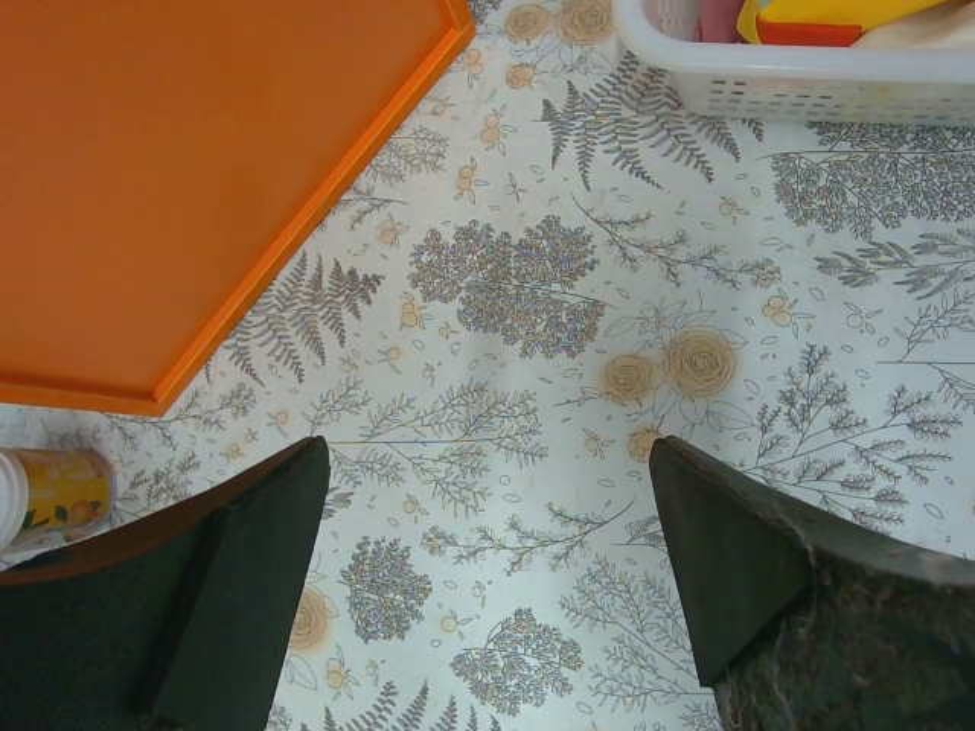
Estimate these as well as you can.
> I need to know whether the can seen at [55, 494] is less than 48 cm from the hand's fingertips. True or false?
True
